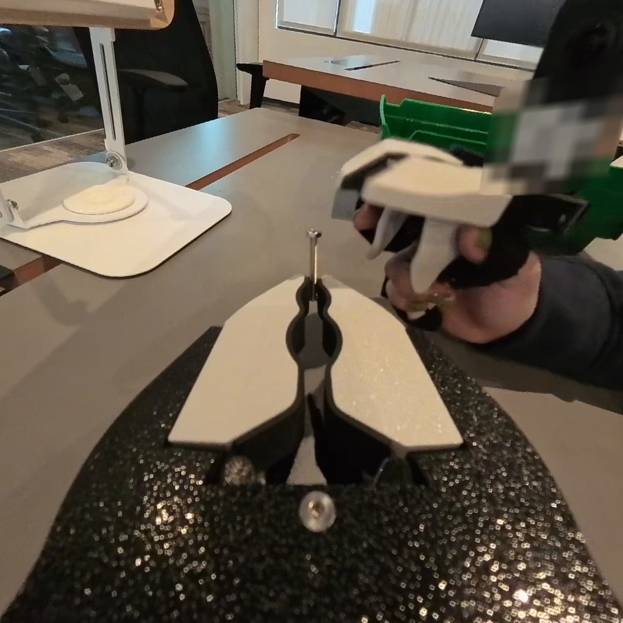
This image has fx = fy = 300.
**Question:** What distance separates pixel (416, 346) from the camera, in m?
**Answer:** 0.089 m.

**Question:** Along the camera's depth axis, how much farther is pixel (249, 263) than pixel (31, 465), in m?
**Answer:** 0.133 m.

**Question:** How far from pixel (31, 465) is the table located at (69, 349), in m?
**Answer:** 0.070 m.

